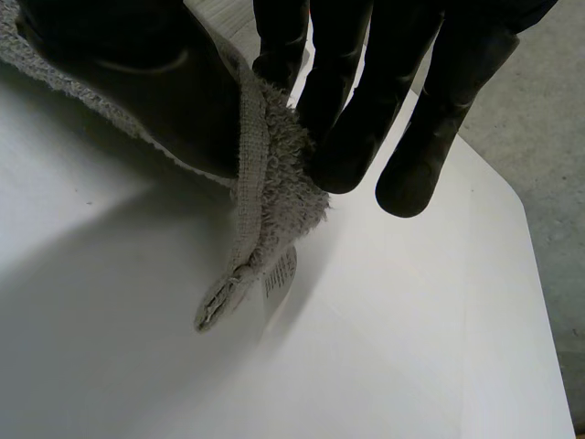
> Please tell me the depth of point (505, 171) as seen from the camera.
0.636 m
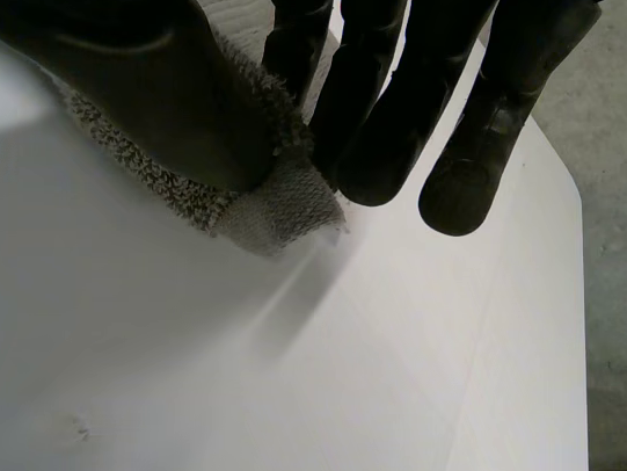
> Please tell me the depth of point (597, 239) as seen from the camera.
0.671 m
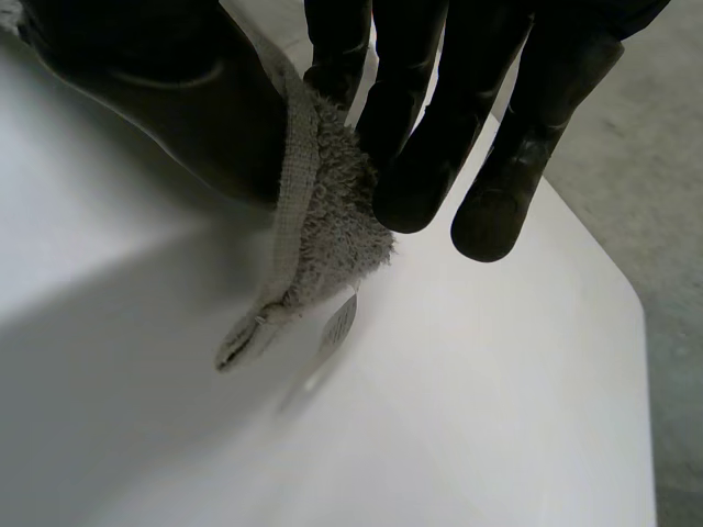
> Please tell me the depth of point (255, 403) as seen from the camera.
0.182 m
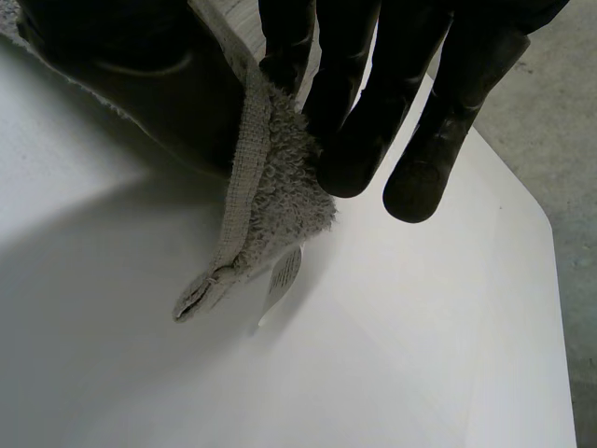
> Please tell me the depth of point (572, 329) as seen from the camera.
0.707 m
